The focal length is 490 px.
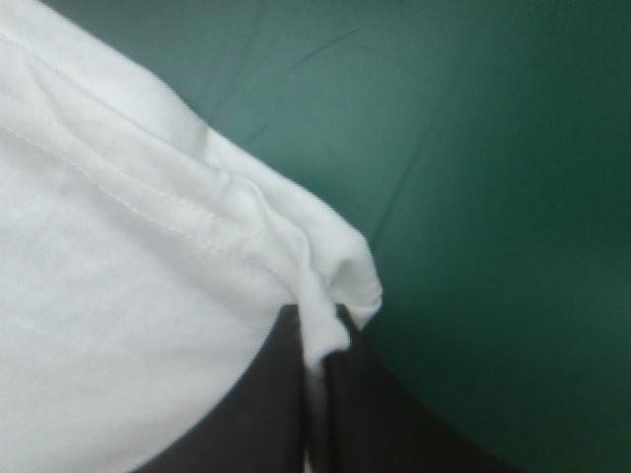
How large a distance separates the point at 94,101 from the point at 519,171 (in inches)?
4.97

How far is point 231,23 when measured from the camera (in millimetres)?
147

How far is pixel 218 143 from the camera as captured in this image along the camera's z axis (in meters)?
0.148

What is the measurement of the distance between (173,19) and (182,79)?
18 mm

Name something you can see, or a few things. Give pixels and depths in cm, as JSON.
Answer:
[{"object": "T-shirt", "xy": [118, 296], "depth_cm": 14.7}]

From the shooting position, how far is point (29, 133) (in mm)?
146

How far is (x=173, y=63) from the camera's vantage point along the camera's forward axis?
0.484ft

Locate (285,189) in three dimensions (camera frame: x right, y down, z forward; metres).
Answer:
(-0.008, -0.007, 0.145)

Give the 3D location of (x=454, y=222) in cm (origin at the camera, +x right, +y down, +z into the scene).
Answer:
(4.2, 0.3, 14.4)

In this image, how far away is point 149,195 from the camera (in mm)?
146

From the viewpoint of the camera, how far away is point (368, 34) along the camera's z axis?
14.5 cm

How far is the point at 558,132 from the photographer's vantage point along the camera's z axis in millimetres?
143

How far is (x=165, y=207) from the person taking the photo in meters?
0.145

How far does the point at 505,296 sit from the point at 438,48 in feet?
0.248

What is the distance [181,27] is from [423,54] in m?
0.073
